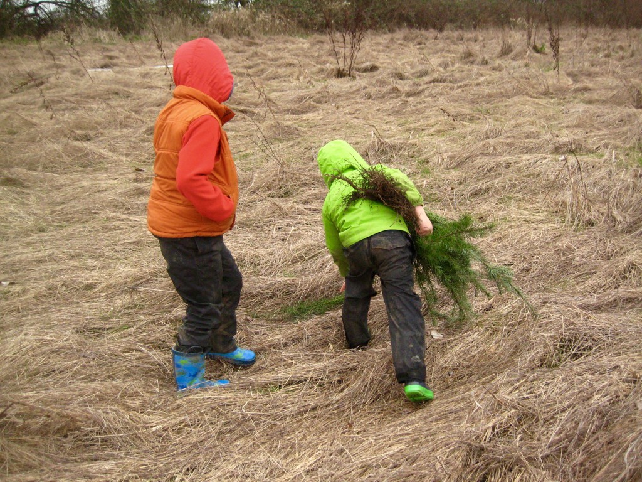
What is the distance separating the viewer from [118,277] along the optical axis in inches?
145

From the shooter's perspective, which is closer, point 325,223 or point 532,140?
point 325,223

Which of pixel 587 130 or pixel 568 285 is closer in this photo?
pixel 568 285

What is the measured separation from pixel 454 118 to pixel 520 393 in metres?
5.22

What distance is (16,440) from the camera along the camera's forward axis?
2129mm

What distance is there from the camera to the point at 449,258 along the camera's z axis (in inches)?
107

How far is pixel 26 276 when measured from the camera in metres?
3.79

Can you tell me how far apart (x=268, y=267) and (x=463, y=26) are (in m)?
15.3

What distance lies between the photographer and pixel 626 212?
404 cm

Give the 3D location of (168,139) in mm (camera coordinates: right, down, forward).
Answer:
(-682, -455, 2391)

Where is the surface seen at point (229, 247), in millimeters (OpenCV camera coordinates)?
(-701, 50, 4086)

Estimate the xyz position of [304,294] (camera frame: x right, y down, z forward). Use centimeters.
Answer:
(-11, 36, 355)

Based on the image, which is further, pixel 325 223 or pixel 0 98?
pixel 0 98

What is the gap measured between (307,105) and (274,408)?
6.34 m

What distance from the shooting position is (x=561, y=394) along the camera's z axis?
2.14 metres

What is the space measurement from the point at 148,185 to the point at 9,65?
8.01 m

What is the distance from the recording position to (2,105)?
851cm

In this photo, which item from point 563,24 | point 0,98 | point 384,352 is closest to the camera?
point 384,352

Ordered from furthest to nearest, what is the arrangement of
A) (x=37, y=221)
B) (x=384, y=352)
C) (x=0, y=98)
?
(x=0, y=98), (x=37, y=221), (x=384, y=352)

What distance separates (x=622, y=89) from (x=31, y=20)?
15820 millimetres

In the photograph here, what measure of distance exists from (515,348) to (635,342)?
0.53 m

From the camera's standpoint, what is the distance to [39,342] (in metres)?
2.87

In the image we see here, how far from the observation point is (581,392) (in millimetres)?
2121
